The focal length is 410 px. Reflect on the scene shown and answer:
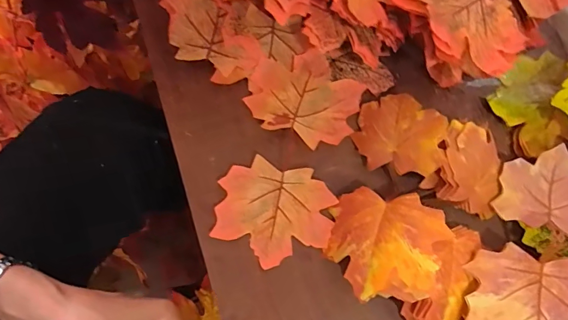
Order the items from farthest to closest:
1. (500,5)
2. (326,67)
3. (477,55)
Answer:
1. (326,67)
2. (500,5)
3. (477,55)

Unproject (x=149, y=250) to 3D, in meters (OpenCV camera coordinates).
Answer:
(-0.240, 0.162, 0.726)

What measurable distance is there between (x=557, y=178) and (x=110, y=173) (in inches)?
15.84

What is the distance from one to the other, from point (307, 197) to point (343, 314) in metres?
0.094

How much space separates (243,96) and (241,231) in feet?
0.373

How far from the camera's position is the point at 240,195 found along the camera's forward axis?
0.331 m

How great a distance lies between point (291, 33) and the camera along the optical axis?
0.358m

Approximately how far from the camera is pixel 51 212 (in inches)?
16.80

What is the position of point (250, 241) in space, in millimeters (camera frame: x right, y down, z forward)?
(-27, 65, 327)

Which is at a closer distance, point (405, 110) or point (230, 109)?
point (405, 110)

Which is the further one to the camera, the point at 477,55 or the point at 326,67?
the point at 326,67

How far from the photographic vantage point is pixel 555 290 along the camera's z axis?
0.288 meters

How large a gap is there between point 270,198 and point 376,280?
103 mm

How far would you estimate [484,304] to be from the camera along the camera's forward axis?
0.962 feet

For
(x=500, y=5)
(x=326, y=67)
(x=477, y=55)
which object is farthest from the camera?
(x=326, y=67)

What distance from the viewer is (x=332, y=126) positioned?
0.340 meters

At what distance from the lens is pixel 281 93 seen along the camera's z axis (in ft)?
1.119

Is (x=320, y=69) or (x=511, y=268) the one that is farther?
(x=320, y=69)

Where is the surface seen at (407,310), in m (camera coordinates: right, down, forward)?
(0.091, 0.111, 0.299)

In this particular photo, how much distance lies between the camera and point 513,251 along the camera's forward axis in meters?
0.300

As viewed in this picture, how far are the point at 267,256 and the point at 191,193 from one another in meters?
0.082

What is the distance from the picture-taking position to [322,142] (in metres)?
0.337

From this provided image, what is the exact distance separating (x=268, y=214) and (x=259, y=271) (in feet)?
0.148
